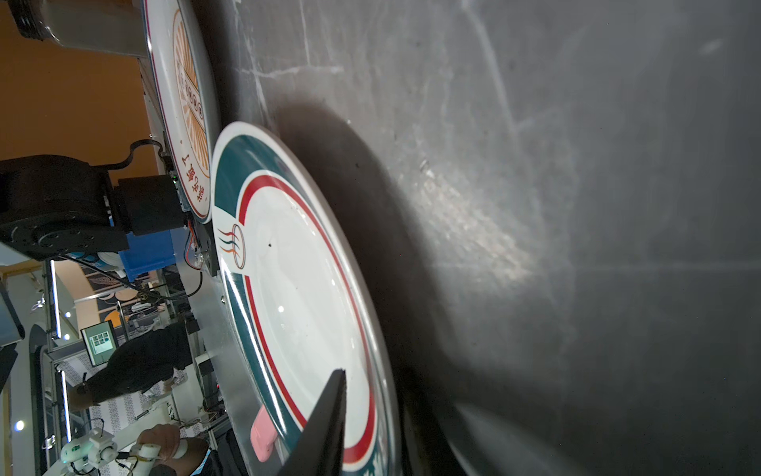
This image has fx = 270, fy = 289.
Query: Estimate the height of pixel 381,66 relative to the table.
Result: About 0.0 centimetres
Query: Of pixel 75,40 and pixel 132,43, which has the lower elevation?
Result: Pixel 132,43
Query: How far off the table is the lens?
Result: About 5.9 centimetres
